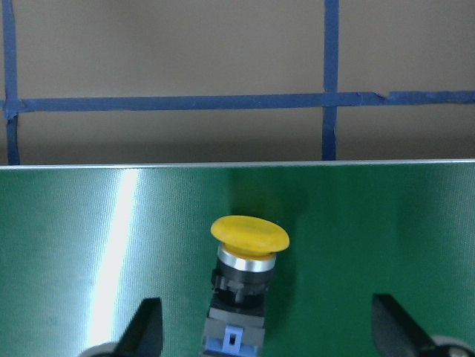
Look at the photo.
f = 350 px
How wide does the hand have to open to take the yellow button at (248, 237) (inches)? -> 0.9
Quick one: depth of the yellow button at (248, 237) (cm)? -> 17.7
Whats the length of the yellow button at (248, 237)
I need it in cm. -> 4.1
